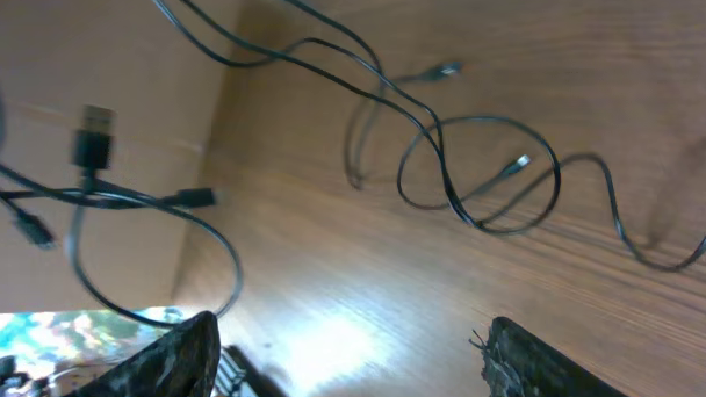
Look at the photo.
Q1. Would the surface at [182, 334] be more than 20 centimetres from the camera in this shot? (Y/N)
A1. N.

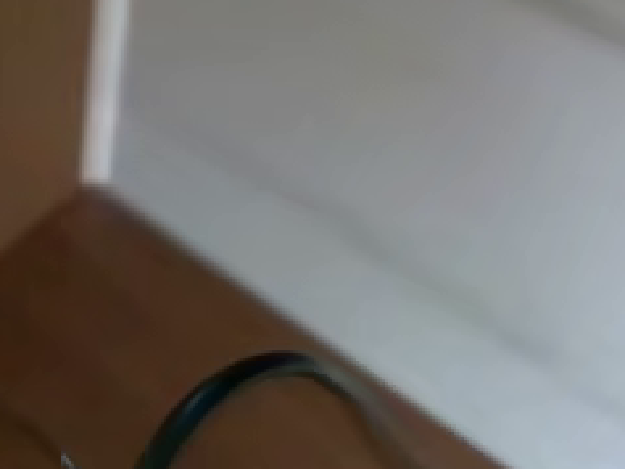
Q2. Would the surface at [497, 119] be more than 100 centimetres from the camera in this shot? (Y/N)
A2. N.

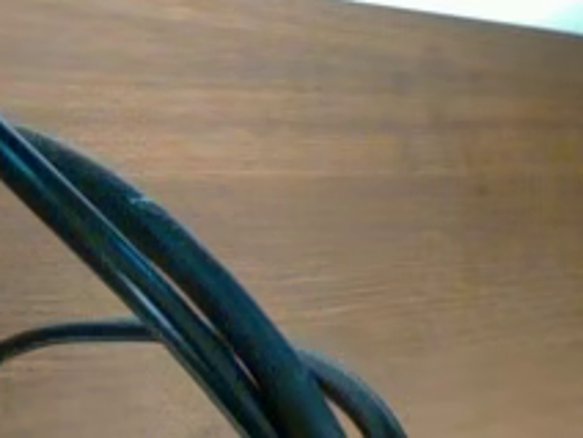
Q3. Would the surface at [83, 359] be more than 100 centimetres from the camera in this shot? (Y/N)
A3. N.

